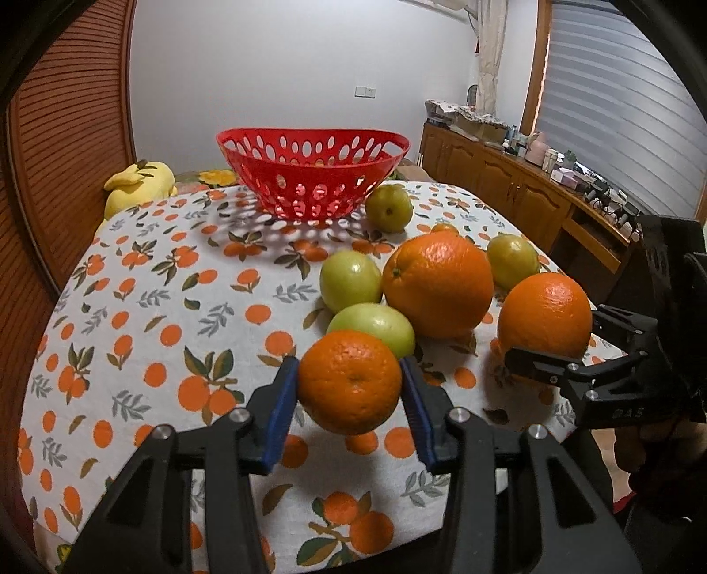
The distance between the lens and the spot at pixel <338, 209> is 0.313 m.
Looking through the camera, the spot at pixel <459, 395> is about 0.176 m away.
The distance between the camera and the spot at pixel <529, 303> comes out to 0.152 m.
In this photo, of the spot at pixel <172, 215> and the spot at pixel <548, 213>, the more distant one is the spot at pixel <548, 213>.
